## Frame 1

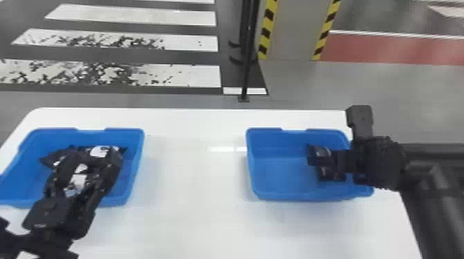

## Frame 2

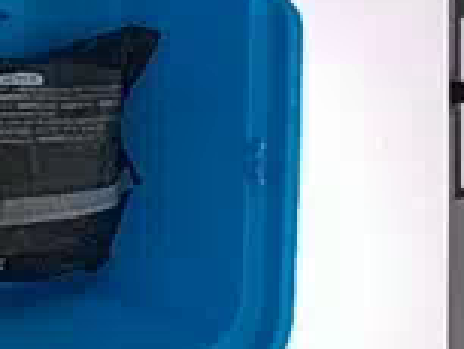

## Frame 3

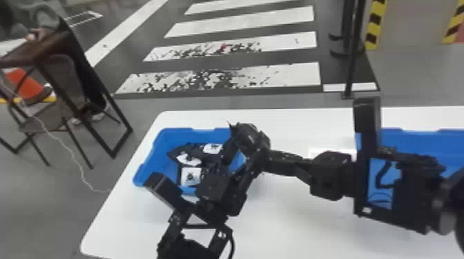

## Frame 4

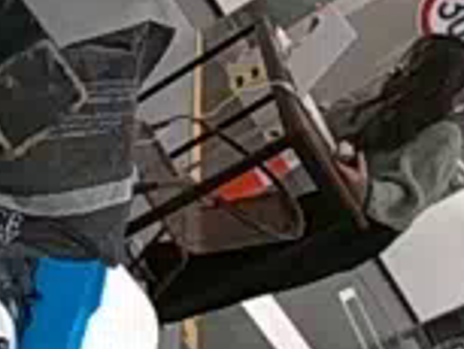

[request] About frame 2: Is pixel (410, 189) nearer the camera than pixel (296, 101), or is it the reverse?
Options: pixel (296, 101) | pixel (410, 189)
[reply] pixel (296, 101)
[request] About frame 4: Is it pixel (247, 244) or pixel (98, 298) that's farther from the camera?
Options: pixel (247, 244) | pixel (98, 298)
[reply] pixel (247, 244)
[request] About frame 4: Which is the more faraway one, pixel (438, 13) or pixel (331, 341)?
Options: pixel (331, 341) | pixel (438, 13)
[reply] pixel (331, 341)
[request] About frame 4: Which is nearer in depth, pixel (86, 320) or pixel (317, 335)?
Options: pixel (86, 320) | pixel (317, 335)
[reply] pixel (86, 320)
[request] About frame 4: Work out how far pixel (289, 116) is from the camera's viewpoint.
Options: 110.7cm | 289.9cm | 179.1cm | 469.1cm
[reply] 179.1cm
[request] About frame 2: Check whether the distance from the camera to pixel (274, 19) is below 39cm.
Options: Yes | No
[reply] Yes
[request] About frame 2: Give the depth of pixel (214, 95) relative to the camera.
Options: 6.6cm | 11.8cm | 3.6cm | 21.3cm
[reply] 21.3cm
